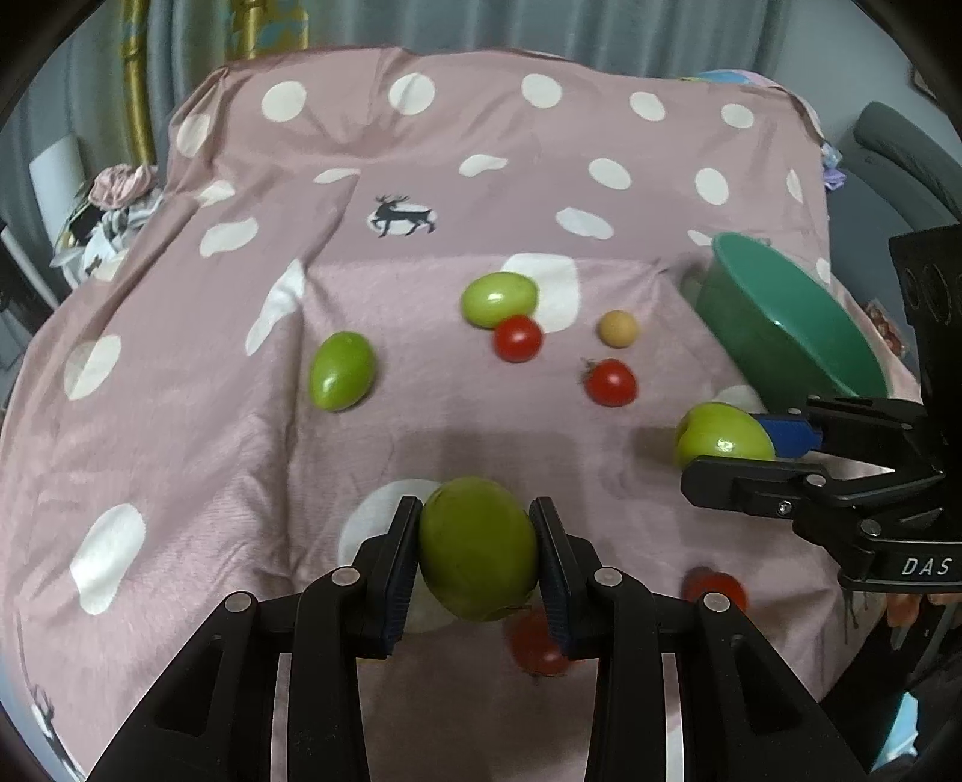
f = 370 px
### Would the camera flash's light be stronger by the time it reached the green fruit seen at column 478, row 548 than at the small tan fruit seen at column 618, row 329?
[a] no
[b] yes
b

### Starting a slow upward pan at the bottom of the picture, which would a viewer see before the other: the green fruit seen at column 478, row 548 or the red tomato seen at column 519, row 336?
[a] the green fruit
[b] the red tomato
a

